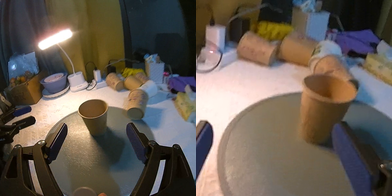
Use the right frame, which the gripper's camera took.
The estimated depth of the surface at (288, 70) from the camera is 47.1 cm.
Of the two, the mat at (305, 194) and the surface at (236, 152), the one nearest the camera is the mat at (305, 194).
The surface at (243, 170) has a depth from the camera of 21.6 cm.
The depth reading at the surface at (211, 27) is 40.6 cm.
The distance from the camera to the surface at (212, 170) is 20.5 cm.
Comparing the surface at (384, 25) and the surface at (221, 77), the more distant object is the surface at (384, 25).
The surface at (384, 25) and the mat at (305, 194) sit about 119.3 cm from each other.
